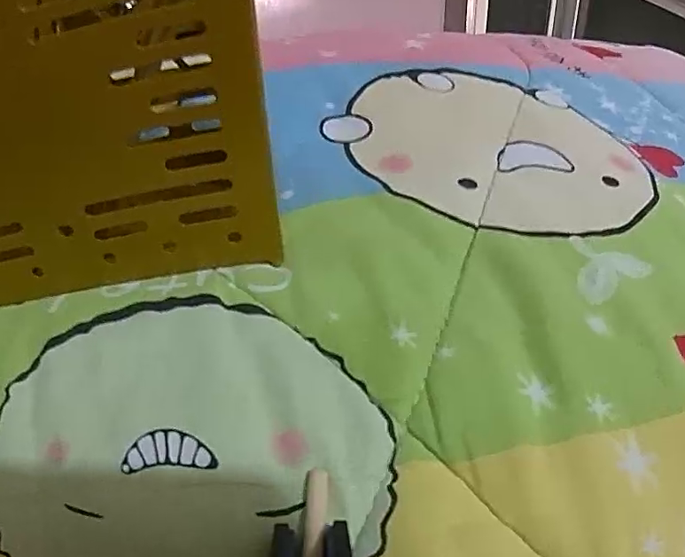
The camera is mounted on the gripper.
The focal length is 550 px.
The z-distance from the camera to the soft quilted blanket @ (x=616, y=381) is 143 millimeters.
Comparing how far the spot at pixel (x=503, y=409) and the spot at pixel (x=643, y=29) are from the camera, the farther is the spot at pixel (x=643, y=29).
The spot at pixel (x=71, y=19) is at a depth of 127 millimeters.
Measured from the camera, the spot at pixel (x=244, y=541) is 115 millimeters away.
In this photo, of the spot at pixel (x=360, y=392) and the spot at pixel (x=516, y=14), the more distant one is the spot at pixel (x=516, y=14).
The distance separating the spot at pixel (x=643, y=29) and the soft quilted blanket @ (x=616, y=381) is roughly 1365 millimeters.
The spot at pixel (x=557, y=325) has a depth from the camera of 159 millimeters.
